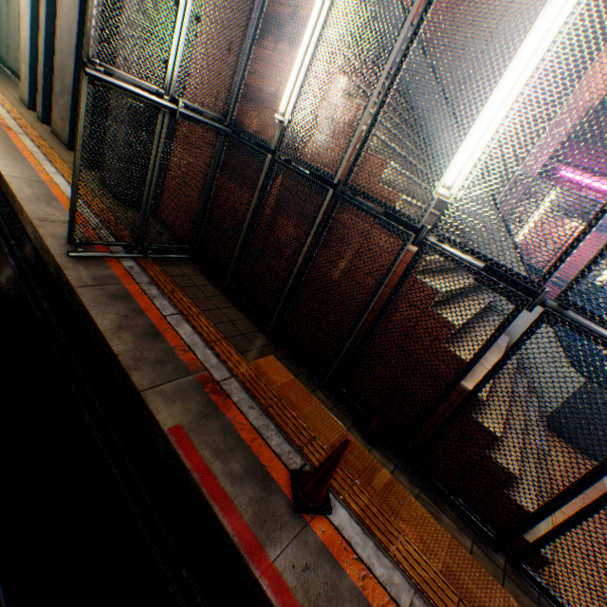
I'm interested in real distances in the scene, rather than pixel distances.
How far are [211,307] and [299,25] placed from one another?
164 inches

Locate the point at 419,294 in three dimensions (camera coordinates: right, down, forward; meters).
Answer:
(1.32, -0.10, 3.45)

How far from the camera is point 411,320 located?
381 centimetres

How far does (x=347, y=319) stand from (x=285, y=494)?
2314 mm

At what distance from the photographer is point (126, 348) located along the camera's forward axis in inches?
141

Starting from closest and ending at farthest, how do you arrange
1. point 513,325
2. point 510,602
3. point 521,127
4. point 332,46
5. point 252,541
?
point 252,541 < point 510,602 < point 332,46 < point 513,325 < point 521,127

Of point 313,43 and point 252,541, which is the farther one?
point 313,43

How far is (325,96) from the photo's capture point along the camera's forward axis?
3.90 m

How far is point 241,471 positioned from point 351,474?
1.26 metres

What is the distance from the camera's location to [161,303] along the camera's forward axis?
4.55 metres

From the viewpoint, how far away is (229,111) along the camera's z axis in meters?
5.18

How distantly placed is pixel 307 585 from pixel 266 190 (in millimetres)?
4629

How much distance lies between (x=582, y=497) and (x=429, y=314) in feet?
14.5

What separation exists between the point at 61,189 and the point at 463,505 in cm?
887

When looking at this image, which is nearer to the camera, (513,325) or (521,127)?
(513,325)

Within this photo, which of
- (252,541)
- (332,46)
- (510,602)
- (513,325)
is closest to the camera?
(252,541)

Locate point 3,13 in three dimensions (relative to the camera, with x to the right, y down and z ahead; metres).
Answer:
(-13.93, -13.45, 14.09)

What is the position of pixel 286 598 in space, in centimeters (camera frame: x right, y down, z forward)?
(-12, 220, 226)

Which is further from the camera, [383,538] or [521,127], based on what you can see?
[521,127]

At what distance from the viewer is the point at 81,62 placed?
25.6ft

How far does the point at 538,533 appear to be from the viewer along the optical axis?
3436 millimetres

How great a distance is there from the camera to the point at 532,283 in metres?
2.83

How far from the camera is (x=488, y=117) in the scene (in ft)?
9.07
